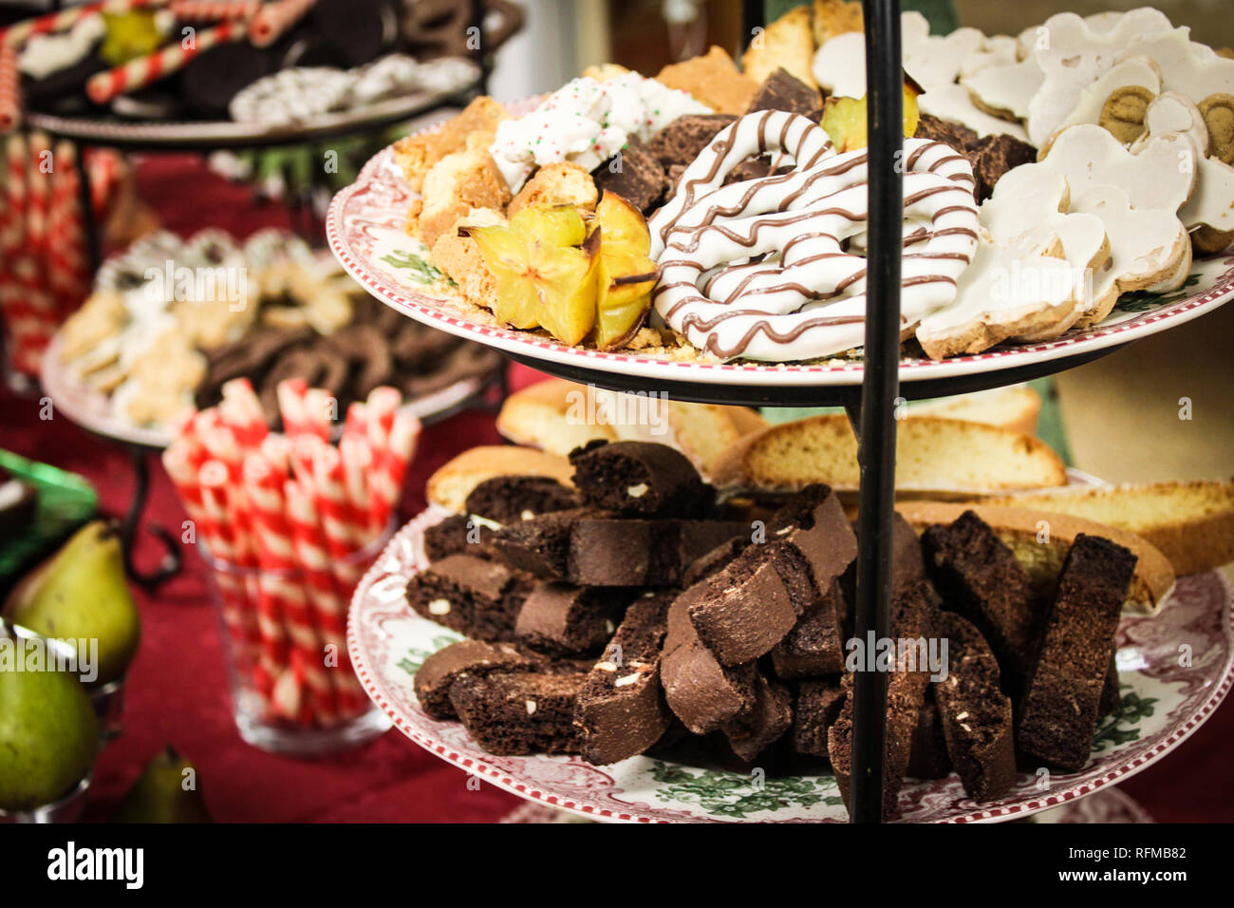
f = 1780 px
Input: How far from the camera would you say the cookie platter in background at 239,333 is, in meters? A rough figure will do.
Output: Approx. 0.99 m
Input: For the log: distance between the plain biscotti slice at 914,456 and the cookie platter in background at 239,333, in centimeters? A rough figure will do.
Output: Approx. 46 cm
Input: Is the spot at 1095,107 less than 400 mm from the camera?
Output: Nope
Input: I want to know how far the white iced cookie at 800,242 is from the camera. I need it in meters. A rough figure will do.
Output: Approx. 0.51 m
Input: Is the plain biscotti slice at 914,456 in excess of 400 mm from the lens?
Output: Yep
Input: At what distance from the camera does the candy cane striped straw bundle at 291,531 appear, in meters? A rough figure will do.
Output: Approx. 0.76 m
